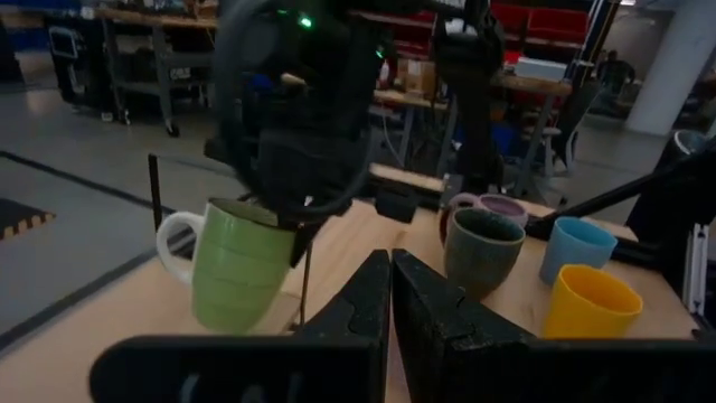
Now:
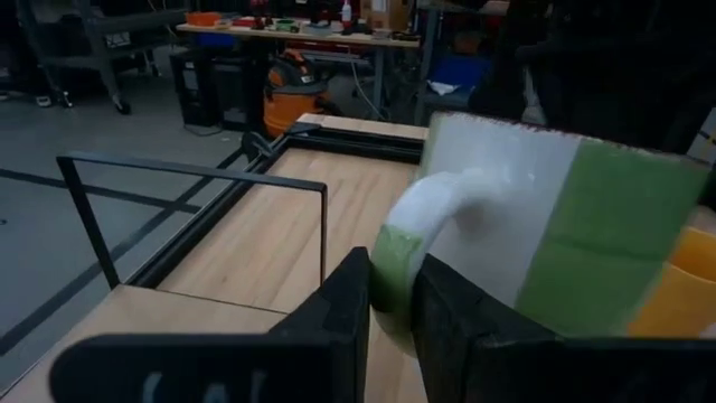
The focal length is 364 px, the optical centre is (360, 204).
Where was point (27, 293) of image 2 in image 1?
[60, 281]
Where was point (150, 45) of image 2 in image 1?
[206, 80]
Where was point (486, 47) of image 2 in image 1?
[510, 116]
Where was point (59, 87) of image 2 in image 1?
[122, 107]
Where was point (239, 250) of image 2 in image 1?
hidden
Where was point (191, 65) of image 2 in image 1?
[239, 101]
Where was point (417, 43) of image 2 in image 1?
[445, 106]
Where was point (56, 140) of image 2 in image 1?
[110, 151]
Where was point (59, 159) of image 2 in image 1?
[150, 157]
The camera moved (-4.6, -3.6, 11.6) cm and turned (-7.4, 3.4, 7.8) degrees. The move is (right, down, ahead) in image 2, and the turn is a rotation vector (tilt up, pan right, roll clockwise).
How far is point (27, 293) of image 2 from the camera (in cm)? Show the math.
Match in image 1: (60, 281)
Lens distortion: small
Corrected for the turn = (60, 281) rotated by (7.4, -3.4, -7.8) degrees = (41, 278)
Parallax in y = 278 - 293 = -15 px
Pixels from centre = 278 - 204 = 74 px
Depth = (focal length × move down - pixels from centre × move ahead) / parallax = (364 × (-3.6) - 74 × 11.6) / (-15) = (-1310.4 - 858.4) / (-15) = -2168.8 / (-15) = 144.6 cm
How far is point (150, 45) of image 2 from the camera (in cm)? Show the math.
Match in image 1: (206, 80)
Lens distortion: small
Corrected for the turn = (206, 80) rotated by (7.4, -3.4, -7.8) degrees = (151, 46)
Parallax in x = 151 - 150 = 1 px, too small to triangulate
Estimated depth ≈ 317.4 cm
